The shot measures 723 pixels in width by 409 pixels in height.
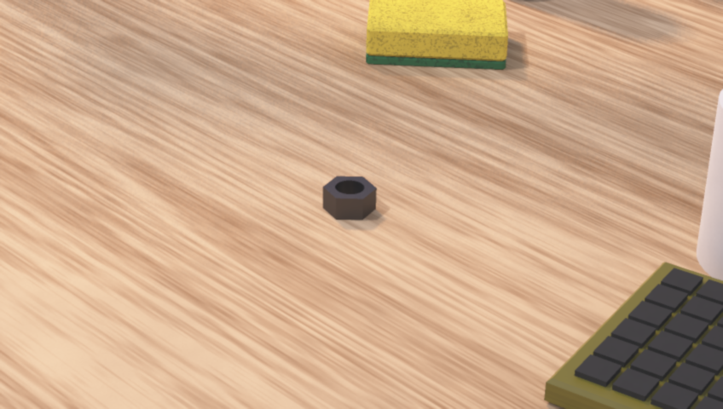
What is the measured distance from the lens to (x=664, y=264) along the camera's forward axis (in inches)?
33.30

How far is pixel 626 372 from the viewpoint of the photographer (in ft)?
2.478

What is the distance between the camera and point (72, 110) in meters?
1.015

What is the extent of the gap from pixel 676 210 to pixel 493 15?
23.3 centimetres

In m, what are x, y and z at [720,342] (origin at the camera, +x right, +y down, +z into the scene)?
(0.169, 0.065, 0.779)

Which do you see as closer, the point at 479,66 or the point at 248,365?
the point at 248,365

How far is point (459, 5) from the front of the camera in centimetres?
111.1

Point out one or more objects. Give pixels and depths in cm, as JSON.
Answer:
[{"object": "nut", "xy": [349, 198], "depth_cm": 89.9}]

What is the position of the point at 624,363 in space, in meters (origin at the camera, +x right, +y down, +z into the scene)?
(0.121, 0.073, 0.763)

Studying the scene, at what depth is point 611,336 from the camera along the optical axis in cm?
78.4

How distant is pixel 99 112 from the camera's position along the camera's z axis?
3.327ft

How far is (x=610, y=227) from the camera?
35.66 inches

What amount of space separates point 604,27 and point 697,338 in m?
0.412

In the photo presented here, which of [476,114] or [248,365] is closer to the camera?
[248,365]

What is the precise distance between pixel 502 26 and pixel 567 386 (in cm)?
38.5

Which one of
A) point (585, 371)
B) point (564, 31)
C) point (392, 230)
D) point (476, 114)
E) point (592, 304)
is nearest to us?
point (585, 371)

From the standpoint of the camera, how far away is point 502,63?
3.547 ft

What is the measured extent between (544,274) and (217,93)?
28.0 cm
